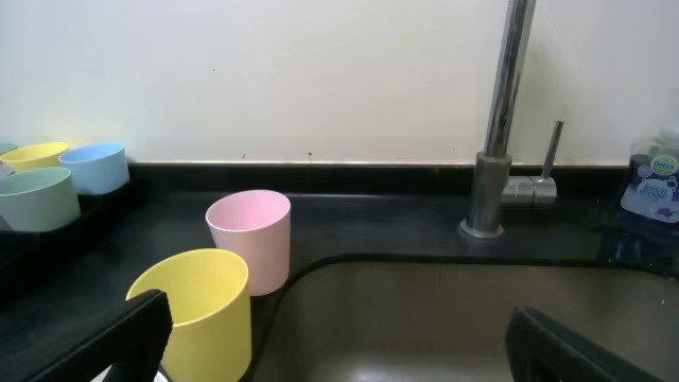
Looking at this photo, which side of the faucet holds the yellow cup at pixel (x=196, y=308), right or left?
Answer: left
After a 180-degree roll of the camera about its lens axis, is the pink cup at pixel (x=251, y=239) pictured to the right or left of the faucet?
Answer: right
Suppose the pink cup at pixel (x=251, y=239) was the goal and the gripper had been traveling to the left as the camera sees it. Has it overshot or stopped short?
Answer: stopped short
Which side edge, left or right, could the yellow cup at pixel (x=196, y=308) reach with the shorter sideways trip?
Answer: left
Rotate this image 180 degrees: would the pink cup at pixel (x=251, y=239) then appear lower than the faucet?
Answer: no
